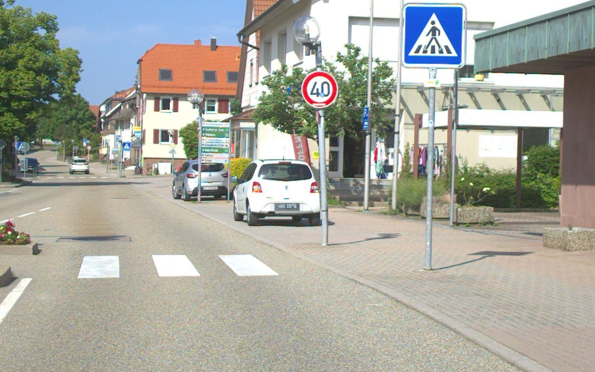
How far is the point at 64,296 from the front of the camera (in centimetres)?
1545

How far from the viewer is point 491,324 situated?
1273 centimetres

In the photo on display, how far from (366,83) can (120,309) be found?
28.4 metres

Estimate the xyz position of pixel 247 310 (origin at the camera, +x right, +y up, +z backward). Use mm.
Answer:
(-494, -1217, -14122)

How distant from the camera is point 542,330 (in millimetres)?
12405

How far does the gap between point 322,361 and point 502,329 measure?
231 cm

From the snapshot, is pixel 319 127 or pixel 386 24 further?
pixel 386 24

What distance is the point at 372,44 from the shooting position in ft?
155

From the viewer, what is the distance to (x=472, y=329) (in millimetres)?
12330

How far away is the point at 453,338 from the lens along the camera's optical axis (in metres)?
12.0

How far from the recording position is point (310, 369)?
33.6ft

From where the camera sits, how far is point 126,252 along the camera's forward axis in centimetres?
2242

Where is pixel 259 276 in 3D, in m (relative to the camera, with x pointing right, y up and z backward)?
(-0.48, -1.13, -17.99)

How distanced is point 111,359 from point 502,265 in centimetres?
960

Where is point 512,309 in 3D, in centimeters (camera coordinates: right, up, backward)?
(208, -119, -1389)

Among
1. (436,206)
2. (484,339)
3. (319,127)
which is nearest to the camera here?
(484,339)

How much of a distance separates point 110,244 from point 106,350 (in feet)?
45.7

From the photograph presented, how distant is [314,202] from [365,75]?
11.3 metres

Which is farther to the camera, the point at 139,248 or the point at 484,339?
the point at 139,248

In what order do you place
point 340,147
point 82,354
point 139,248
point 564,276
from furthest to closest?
1. point 340,147
2. point 139,248
3. point 564,276
4. point 82,354

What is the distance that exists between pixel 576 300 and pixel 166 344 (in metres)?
5.09

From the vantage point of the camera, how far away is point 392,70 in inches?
1669

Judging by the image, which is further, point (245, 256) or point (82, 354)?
point (245, 256)
